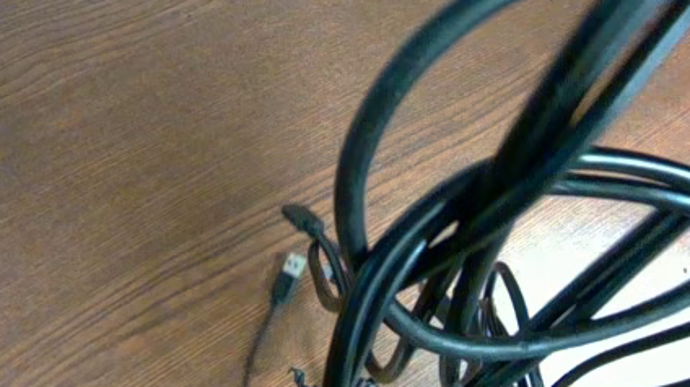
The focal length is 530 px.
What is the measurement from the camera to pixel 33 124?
325 mm

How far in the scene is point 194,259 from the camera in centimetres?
32.5

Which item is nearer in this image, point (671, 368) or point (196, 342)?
point (196, 342)

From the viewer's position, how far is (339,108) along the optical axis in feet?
1.218

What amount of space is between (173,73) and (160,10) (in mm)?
46

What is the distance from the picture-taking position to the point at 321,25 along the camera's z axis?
1.261 ft

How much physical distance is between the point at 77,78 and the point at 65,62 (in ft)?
0.042

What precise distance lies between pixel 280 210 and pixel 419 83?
138 millimetres

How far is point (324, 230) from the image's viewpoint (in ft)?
1.140

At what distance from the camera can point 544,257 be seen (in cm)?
37.7

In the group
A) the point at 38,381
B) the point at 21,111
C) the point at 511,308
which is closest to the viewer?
the point at 38,381

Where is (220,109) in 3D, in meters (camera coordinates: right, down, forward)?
(-0.082, -0.055, 0.353)

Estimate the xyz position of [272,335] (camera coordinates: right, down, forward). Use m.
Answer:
(-0.045, 0.089, 0.323)

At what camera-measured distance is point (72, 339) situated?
0.299m

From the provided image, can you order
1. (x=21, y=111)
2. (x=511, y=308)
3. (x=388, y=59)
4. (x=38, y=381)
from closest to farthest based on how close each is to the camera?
(x=38, y=381), (x=21, y=111), (x=511, y=308), (x=388, y=59)

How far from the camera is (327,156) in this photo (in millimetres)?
361

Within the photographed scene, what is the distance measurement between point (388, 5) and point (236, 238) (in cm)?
20.6

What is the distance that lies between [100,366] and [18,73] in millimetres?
187

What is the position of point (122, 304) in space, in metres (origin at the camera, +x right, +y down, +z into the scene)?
(-0.132, 0.067, 0.309)

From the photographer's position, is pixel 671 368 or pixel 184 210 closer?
pixel 184 210

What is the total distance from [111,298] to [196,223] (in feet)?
0.218

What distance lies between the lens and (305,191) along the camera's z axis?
0.351 meters

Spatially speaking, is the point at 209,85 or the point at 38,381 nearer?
the point at 38,381
